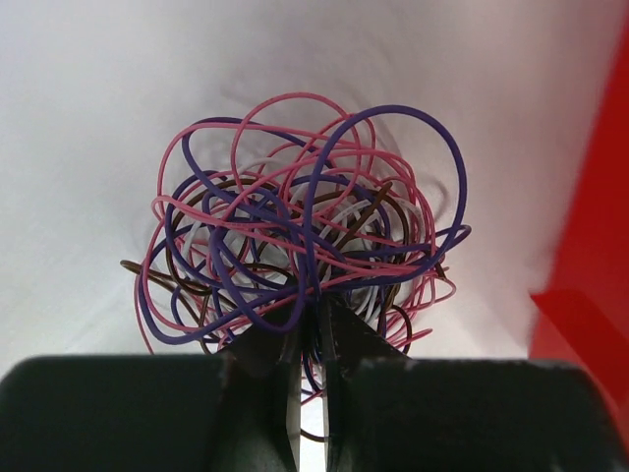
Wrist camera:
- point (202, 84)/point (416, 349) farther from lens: Point (416, 349)
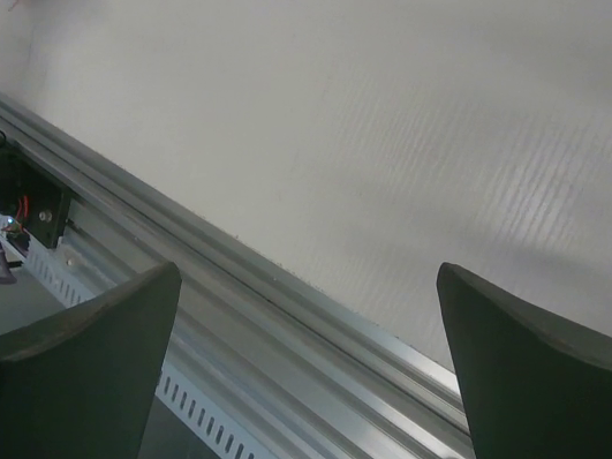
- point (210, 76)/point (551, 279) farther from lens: Point (210, 76)
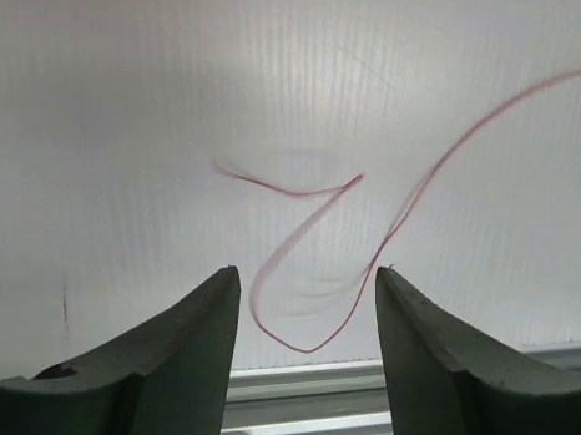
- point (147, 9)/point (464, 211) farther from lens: Point (464, 211)
